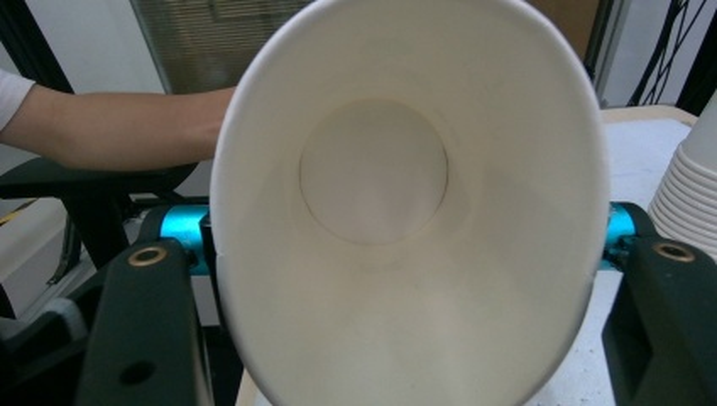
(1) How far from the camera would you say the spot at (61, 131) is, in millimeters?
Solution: About 357 millimeters
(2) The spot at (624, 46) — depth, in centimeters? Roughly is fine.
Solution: About 142 centimeters
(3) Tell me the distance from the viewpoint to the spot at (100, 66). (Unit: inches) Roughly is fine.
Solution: About 73 inches
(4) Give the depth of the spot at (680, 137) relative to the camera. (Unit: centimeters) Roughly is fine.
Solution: About 44 centimeters
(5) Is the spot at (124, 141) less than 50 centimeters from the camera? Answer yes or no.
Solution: Yes
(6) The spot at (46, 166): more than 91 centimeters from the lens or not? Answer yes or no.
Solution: No
